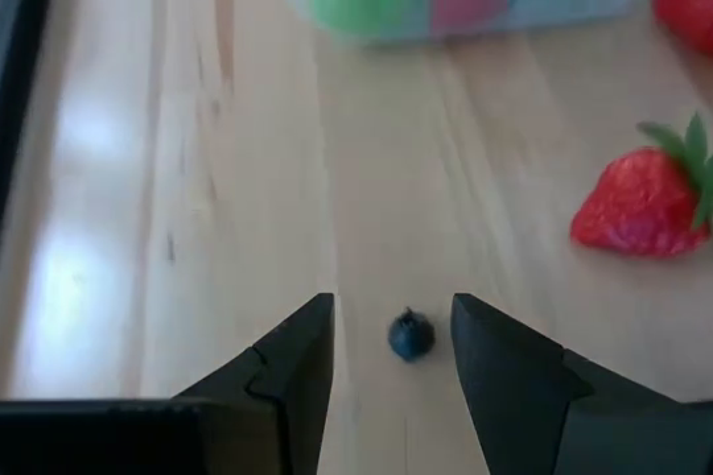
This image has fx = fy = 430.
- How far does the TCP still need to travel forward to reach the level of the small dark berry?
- 22 millimetres
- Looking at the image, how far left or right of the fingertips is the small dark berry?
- 5 millimetres right
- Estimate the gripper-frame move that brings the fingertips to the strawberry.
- 66 millimetres right / 24 millimetres up / 14 millimetres forward
